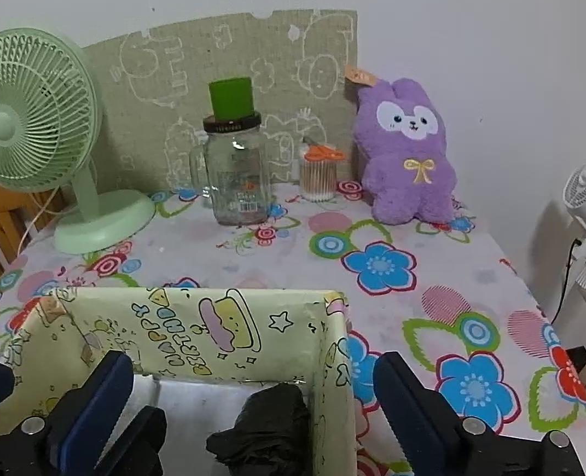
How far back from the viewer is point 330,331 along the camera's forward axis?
0.17 metres

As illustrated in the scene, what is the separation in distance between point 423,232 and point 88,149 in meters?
0.43

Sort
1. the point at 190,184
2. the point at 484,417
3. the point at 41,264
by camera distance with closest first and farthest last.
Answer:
1. the point at 484,417
2. the point at 41,264
3. the point at 190,184

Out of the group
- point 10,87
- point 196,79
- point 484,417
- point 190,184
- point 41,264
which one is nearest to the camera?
point 484,417

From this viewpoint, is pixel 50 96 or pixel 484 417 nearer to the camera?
pixel 484 417

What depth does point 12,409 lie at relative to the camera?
12.6 cm

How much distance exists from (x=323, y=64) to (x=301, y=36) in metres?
0.06

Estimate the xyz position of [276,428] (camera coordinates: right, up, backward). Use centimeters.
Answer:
(-0.7, -10.1, -15.9)

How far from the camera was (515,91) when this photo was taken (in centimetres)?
47.3

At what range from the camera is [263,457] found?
0.14m

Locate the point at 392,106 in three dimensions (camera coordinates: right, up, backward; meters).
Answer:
(0.141, 0.183, -0.432)

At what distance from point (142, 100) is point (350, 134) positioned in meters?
0.34

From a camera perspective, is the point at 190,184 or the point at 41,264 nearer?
the point at 41,264

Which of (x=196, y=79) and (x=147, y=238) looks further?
(x=196, y=79)

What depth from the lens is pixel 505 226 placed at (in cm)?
61.9

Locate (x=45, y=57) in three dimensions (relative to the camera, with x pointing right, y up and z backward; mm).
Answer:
(-248, 198, -243)

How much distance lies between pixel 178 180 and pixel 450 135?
0.48m

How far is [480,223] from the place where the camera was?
0.44 m

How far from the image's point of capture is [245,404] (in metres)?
0.20

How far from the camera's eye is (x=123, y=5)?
0.39 metres

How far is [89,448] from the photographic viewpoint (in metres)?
0.06

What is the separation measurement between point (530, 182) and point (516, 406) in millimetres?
541

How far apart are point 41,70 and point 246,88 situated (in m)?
0.24
